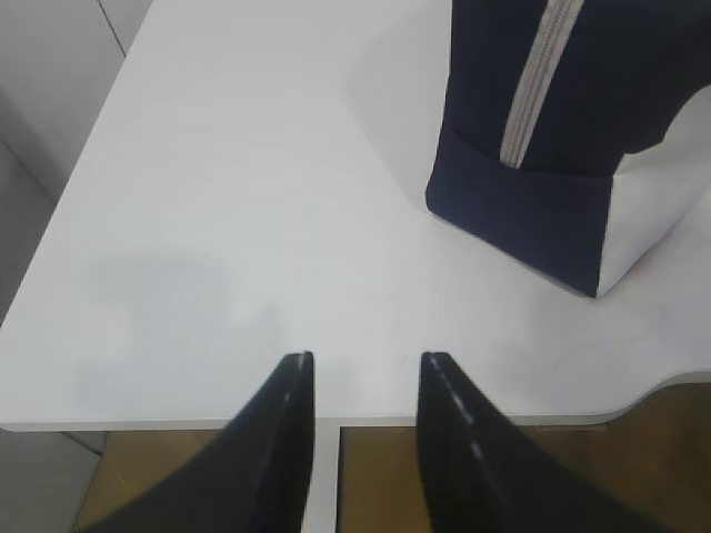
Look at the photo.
Input: What's farther from the viewpoint: the lunch bag at pixel x=556, y=133 or the point at x=333, y=413?
Output: The point at x=333, y=413, by depth.
Input: Is it the case that the point at x=441, y=390 lies farther from the camera than the point at x=2, y=486?
Output: no
Input: closer to camera: the point at x=308, y=213 or the point at x=28, y=509?
Output: Looks like the point at x=308, y=213.
